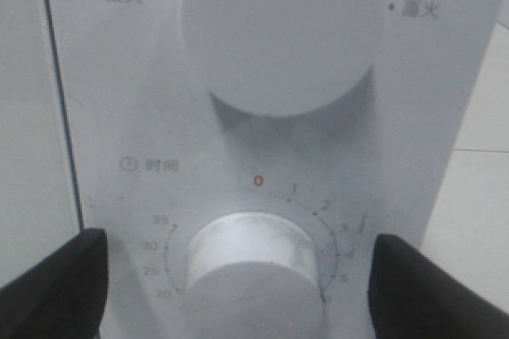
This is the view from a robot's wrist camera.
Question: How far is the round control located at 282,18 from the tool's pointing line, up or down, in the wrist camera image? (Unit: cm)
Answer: 6.3cm up.

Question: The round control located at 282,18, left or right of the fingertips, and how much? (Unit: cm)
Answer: 0.6cm right.

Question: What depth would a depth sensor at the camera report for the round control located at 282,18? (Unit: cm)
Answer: ~8.1cm.

